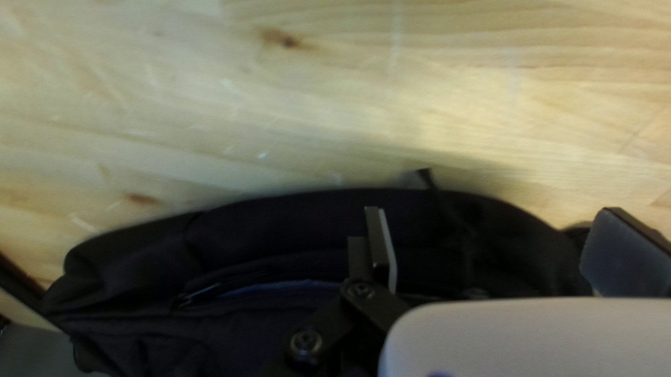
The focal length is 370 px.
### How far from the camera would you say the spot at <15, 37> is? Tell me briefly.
Approximately 17 centimetres.

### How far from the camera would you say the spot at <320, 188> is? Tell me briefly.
Approximately 21 centimetres.

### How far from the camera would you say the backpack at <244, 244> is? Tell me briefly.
Approximately 22 centimetres.

